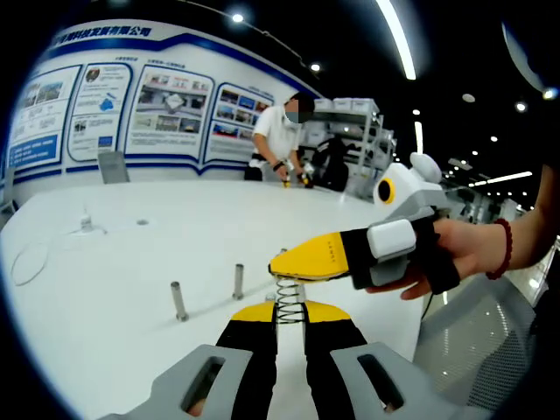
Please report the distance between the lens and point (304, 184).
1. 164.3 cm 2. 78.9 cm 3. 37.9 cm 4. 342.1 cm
1
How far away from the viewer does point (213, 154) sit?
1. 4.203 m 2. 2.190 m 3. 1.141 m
2
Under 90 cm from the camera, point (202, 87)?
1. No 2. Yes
1
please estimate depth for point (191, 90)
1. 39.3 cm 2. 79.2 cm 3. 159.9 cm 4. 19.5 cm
3
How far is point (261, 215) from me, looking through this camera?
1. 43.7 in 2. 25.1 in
2
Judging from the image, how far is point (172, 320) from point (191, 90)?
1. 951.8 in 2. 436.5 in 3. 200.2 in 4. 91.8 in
4
